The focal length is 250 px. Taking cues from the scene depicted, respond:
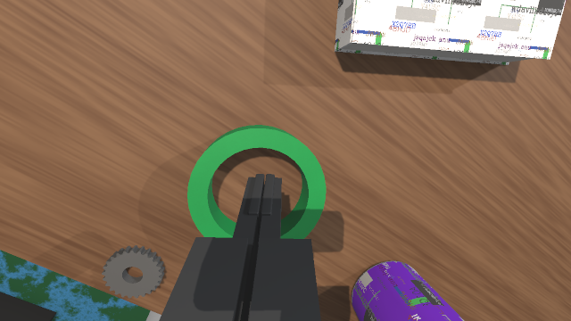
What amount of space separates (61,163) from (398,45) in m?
0.256

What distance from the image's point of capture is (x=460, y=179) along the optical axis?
9.40 inches

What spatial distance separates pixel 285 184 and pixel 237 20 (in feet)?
0.429

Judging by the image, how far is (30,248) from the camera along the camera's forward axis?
19.5cm

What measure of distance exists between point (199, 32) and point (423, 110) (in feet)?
0.628

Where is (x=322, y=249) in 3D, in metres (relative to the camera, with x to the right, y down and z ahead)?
(0.035, 0.084, 0.235)

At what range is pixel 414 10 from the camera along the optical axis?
16.4 cm

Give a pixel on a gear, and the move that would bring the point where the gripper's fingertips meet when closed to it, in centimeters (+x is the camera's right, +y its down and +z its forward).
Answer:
[128, 282], offset (-11.9, 8.3, 6.6)

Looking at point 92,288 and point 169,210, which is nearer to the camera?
point 169,210

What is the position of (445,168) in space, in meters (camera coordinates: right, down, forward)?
(0.151, 0.007, 0.233)

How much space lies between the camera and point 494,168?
0.793 feet

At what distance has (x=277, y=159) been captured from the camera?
0.207 metres

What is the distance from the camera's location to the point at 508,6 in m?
0.173

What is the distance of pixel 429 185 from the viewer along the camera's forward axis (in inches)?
9.26

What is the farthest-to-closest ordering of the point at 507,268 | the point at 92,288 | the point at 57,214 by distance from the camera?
the point at 92,288, the point at 507,268, the point at 57,214

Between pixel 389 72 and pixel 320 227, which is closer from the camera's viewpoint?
pixel 389 72

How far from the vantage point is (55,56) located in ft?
0.550
